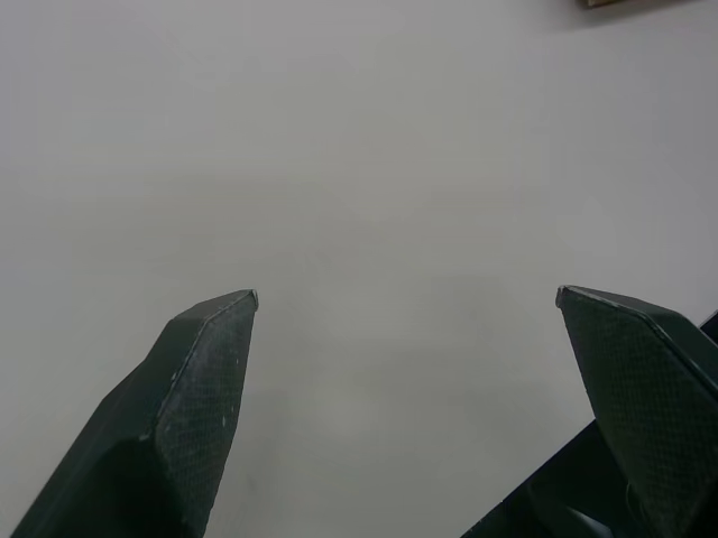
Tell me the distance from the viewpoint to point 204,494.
That's 0.068 metres.
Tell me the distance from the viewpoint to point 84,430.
That's 0.057 metres.
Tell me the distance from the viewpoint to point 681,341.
That's 0.065 metres.
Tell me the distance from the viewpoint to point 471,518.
That's 0.105 metres.
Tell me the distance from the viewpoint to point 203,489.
That's 0.067 metres.
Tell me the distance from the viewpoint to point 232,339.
That's 0.083 metres.
